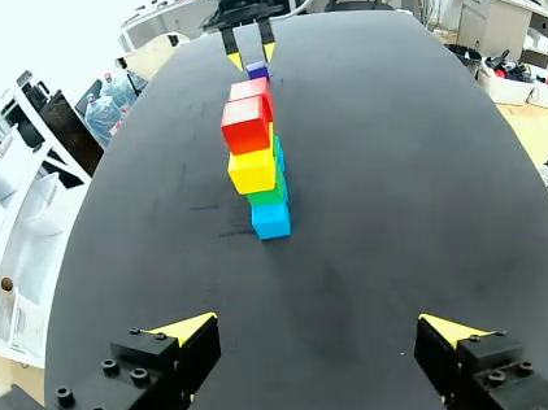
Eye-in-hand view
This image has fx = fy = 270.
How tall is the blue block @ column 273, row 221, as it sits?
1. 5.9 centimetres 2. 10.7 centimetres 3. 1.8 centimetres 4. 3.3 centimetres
4
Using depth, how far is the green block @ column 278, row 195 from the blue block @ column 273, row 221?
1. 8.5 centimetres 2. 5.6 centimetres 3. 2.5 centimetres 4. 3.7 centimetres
3
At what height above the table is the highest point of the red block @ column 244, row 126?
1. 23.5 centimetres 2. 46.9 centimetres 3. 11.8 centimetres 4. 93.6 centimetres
3
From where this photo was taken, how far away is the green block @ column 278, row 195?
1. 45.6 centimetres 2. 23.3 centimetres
2
